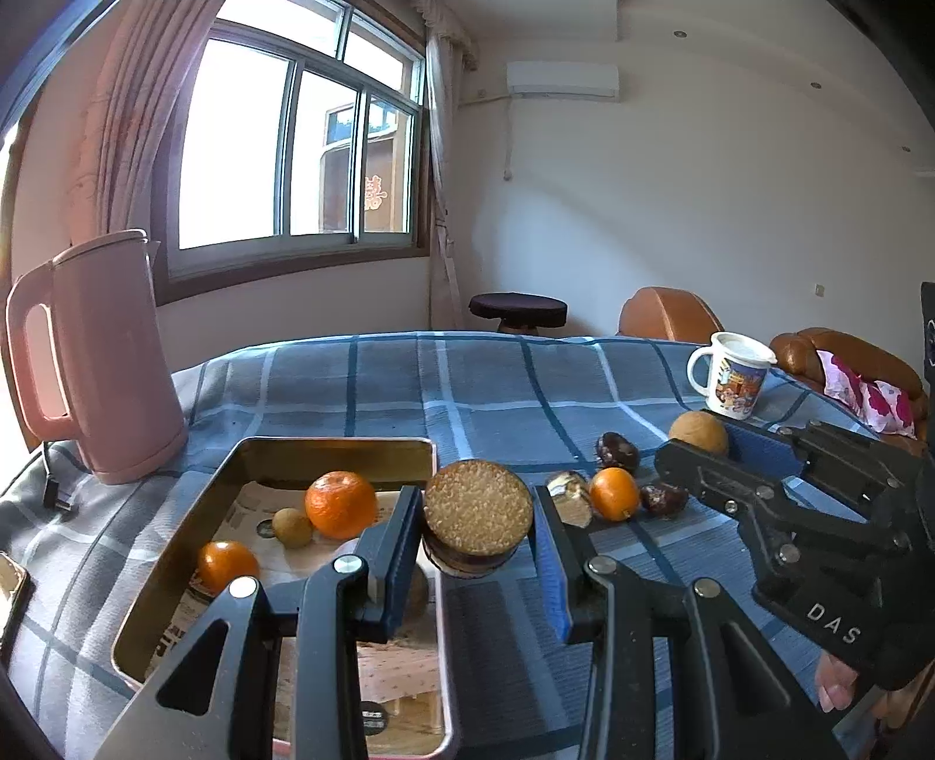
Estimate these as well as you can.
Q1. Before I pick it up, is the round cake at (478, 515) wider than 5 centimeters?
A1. no

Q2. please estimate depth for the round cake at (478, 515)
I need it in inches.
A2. 4 inches or so.

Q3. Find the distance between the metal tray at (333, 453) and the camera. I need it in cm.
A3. It's roughly 24 centimeters from the lens.

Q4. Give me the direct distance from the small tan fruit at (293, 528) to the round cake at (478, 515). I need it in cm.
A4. It comes to 15 centimeters.

